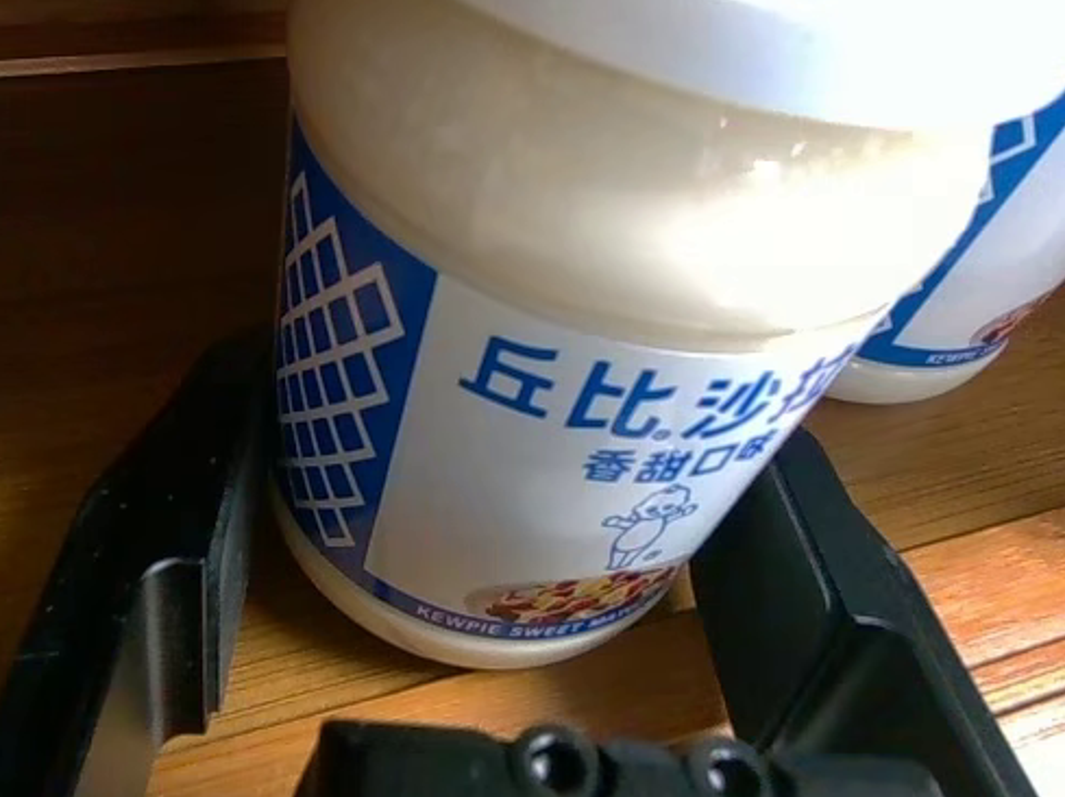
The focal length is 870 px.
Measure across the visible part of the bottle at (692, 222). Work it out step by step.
Physical size ≈ 5.2 cm
Edge pixels: (288, 210), (961, 230)
Size in the image = √((961 − 288)² + (230 − 210)²) = 673 px
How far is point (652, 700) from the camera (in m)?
0.101
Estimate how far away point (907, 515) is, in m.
0.131
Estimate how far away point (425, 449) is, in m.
0.073
